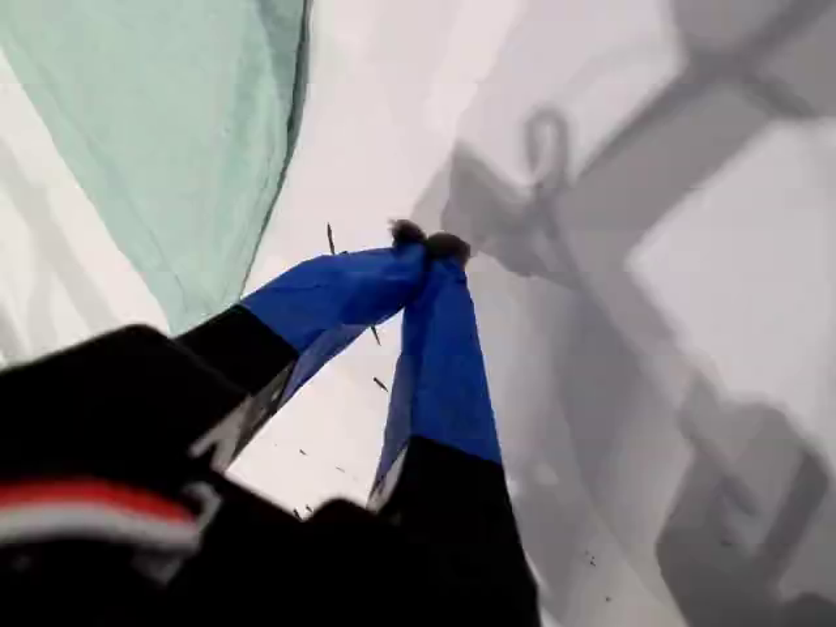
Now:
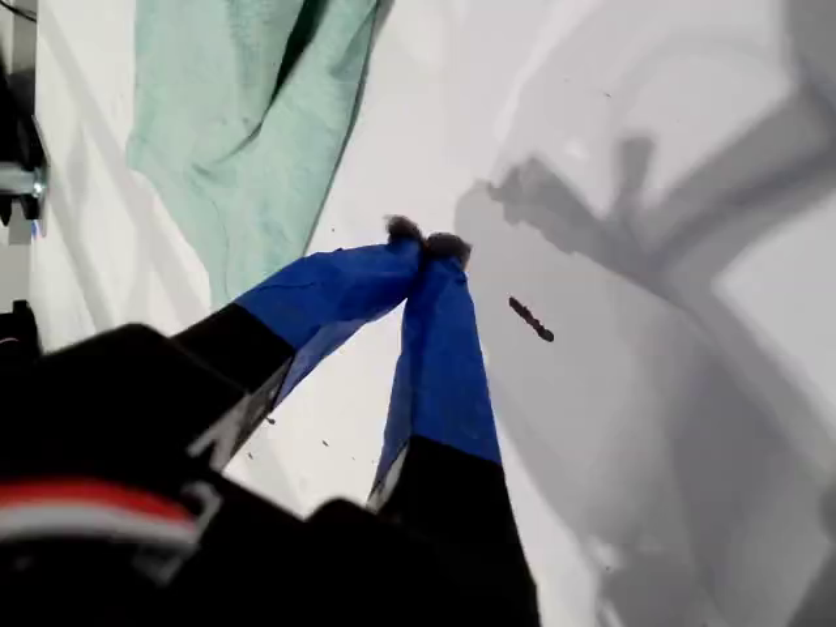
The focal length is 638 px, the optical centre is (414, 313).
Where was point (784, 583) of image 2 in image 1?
[655, 490]
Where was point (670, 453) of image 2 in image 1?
[556, 391]
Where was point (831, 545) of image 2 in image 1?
[689, 451]
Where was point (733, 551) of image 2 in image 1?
[613, 469]
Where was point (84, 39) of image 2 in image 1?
out of view
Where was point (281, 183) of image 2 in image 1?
[181, 174]
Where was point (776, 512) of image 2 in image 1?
[643, 430]
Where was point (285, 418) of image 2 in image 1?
hidden
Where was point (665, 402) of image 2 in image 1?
[548, 346]
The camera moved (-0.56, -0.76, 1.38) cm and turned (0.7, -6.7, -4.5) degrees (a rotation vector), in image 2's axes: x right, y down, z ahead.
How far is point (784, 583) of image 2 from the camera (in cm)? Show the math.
Match in image 1: (655, 490)
Lens distortion: small
Without the rotation = (655, 490) rotated by (-0.7, 6.7, 4.5) degrees = (729, 530)
Disparity in x = 729 − 784 = -55 px
Pixels from centre = 729 − 414 = 315 px
Depth = (focal length × move right − pixels from centre × move ahead) / disparity = (638 × (-0.56) − 315 × 1.38) / (-55) = (-357.28 − 434.7) / (-55) = -791.98 / (-55) = 14.4 cm
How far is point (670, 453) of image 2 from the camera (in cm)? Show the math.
Match in image 1: (556, 391)
Lens distortion: small
Without the rotation = (556, 391) rotated by (-0.7, 6.7, 4.5) degrees = (630, 416)
Disparity in x = 630 − 670 = -40 px
Pixels from centre = 630 − 414 = 216 px
Depth = (focal length × move right − pixels from centre × move ahead) / disparity = (638 × (-0.56) − 216 × 1.38) / (-40) = (-357.28 − 298.08) / (-40) = -655.36 / (-40) = 16.4 cm
